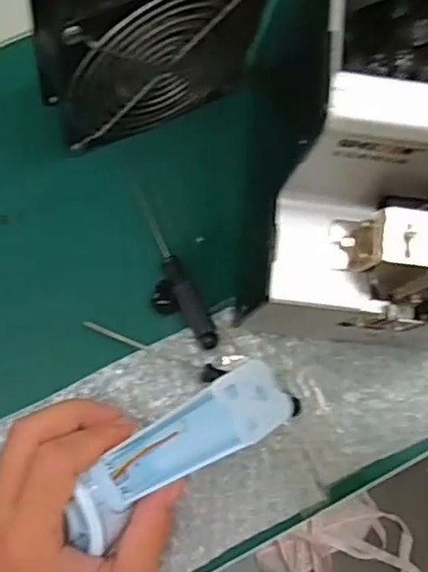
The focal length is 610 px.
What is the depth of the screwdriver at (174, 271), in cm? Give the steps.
Edge pixels: (136, 188), (219, 337)
True size parallel to the image plane ≈ 10.3 cm
Apparent size = √((219 − 136)² + (337 − 188)²) = 171 px
Depth = focal length × true size / apparent size = 610 × 10.3 / 171 = 36.7 cm
